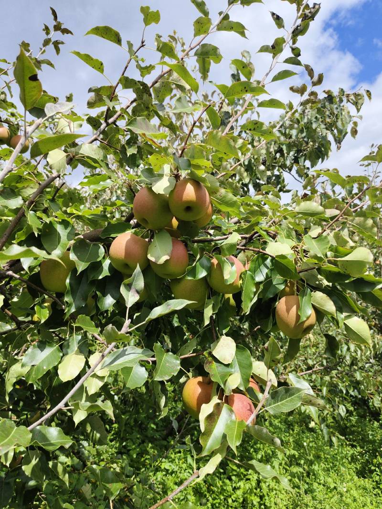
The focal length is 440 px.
the green leaf at (27,81) distance from the thin twig at (73,390)	38 centimetres
object width the cluster of pear at (178,260)	19 centimetres
breadth of the ripe pear at (129,253)	7 centimetres
max dimension of the green leaf at (27,81)	13 centimetres
distance from the cluster of pear at (178,260) to the ripe pear at (129,253)	8 centimetres
the branch at (152,84) camera depth	81 centimetres
